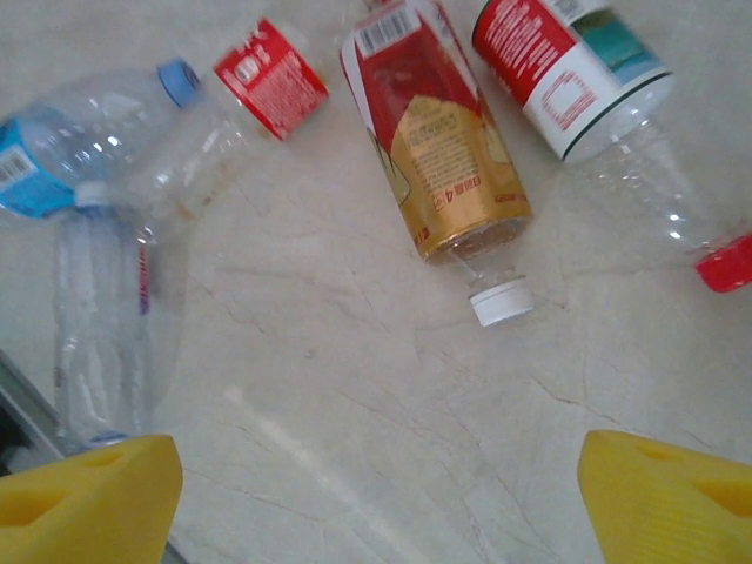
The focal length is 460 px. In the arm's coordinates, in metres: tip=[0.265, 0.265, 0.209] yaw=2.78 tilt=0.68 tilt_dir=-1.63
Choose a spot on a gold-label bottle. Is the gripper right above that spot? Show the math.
Gold-label bottle: pixel (441, 153)
Spot straight below the gripper: (451, 398)
Error right in the image ≈ 0.005 m (measured in the arm's xy plane; from this camera angle, the point appears left of the landing spot)
Error up in the image ≈ 0.125 m
Image right, in the arm's axes = (cos(yaw), sin(yaw)) = (cos(2.78), sin(2.78)) = (-0.935, 0.354)
Image up, in the arm's axes = (-sin(yaw), cos(yaw)) = (-0.354, -0.935)
Move = error right × image right + error up × image up = 0.005 × (-0.935, 0.354) + 0.125 × (-0.354, -0.935) = (-0.049, -0.115) m
New position = tip + move = (0.265, 0.265) + (-0.049, -0.115) = (0.216, 0.150) m
Distance to move = √((-0.049)² + (-0.115)²) = 0.125 m
Lined up (within 0.02 m)? 0.125 ≥ 0.02, so no
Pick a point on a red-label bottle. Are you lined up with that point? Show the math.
Red-label bottle: pixel (259, 76)
Spot straight below the gripper: (451, 398)
Error right in the image ≈ -0.102 m
Error up in the image ≈ 0.190 m
Image right, in the arm's axes = (cos(yaw), sin(yaw)) = (cos(2.78), sin(2.78)) = (-0.935, 0.354)
Image up, in the arm's axes = (-sin(yaw), cos(yaw)) = (-0.354, -0.935)
Move = error right × image right + error up × image up = -0.102 × (-0.935, 0.354) + 0.190 × (-0.354, -0.935) = (0.028, -0.214) m
New position = tip + move = (0.265, 0.265) + (0.028, -0.214) = (0.293, 0.051) m
Distance to move = √(0.028² + (-0.214)²) = 0.216 m
Lined up (within 0.02 m)? 0.216 ≥ 0.02, so no
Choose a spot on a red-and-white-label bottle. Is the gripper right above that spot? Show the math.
Red-and-white-label bottle: pixel (570, 71)
Spot straight below the gripper: (451, 398)
Error right in the image ≈ 0.070 m
Error up in the image ≈ 0.160 m
Image right, in the arm's axes = (cos(yaw), sin(yaw)) = (cos(2.78), sin(2.78)) = (-0.935, 0.354)
Image up, in the arm's axes = (-sin(yaw), cos(yaw)) = (-0.354, -0.935)
Move = error right × image right + error up × image up = 0.070 × (-0.935, 0.354) + 0.160 × (-0.354, -0.935) = (-0.122, -0.125) m
New position = tip + move = (0.265, 0.265) + (-0.122, -0.125) = (0.143, 0.140) m
Distance to move = √((-0.122)² + (-0.125)²) = 0.175 m
Lined up (within 0.02 m)? 0.175 ≥ 0.02, so no
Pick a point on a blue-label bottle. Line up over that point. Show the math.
Blue-label bottle: pixel (53, 147)
Spot straight below the gripper: (451, 398)
Error right in the image ≈ -0.262 m
Error up in the image ≈ 0.170 m
Image right, in the arm's axes = (cos(yaw), sin(yaw)) = (cos(2.78), sin(2.78)) = (-0.935, 0.354)
Image up, in the arm's axes = (-sin(yaw), cos(yaw)) = (-0.354, -0.935)
Move = error right × image right + error up × image up = -0.262 × (-0.935, 0.354) + 0.170 × (-0.354, -0.935) = (0.185, -0.252) m
New position = tip + move = (0.265, 0.265) + (0.185, -0.252) = (0.450, 0.013) m
Distance to move = √(0.185² + (-0.252)²) = 0.313 m
Lined up before moving (within 0.02 m)? 0.313 ≥ 0.02, so no
